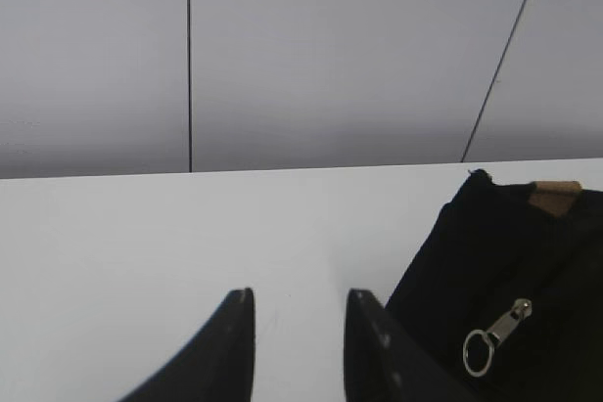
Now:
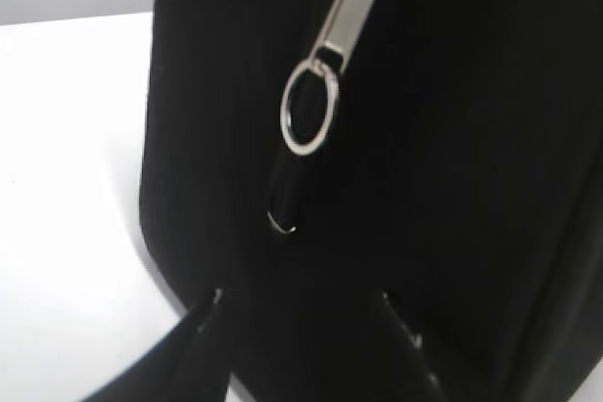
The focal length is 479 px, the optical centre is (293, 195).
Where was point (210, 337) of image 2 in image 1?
on the gripper
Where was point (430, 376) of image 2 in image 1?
on the gripper
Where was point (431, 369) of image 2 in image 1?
on the gripper
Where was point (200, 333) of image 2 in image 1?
on the gripper
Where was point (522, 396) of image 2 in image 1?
on the gripper
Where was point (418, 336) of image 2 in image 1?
on the gripper
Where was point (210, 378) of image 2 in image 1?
on the gripper
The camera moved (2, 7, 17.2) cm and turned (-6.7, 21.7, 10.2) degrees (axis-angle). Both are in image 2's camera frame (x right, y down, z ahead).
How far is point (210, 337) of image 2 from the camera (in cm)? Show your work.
Same point in image 1: it moves with the camera, so can't triangulate
Estimated depth: about 9.2 cm
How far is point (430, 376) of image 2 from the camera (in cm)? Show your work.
Same point in image 1: it moves with the camera, so can't triangulate
Estimated depth: about 8.1 cm
